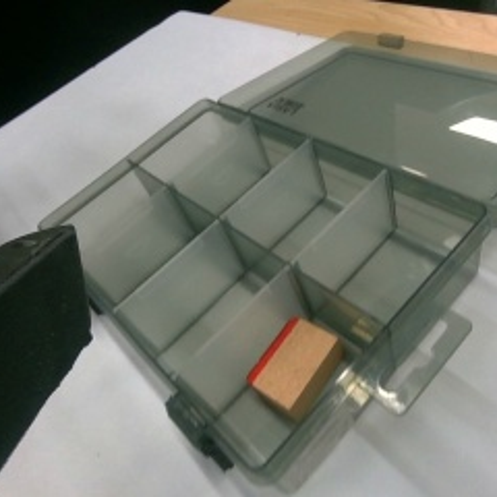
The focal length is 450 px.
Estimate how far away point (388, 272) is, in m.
0.22
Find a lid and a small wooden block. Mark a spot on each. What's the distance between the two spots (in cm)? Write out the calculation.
Lid: at (477, 119), depth ~ 26.8 cm
Small wooden block: at (290, 373), depth ~ 18.0 cm
Difference in the image plane ~ 17.1 cm
Depth difference = 26.8 - 18.0 = 8.8 cm
Total distance = sqrt(difference in the image plane**2 + depth difference**2) = sqrt(17.1**2 + 8.8**2) = 19.2 cm
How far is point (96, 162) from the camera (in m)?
0.36
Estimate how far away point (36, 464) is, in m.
0.20
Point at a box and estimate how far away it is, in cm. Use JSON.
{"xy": [309, 201], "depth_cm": 25.1}
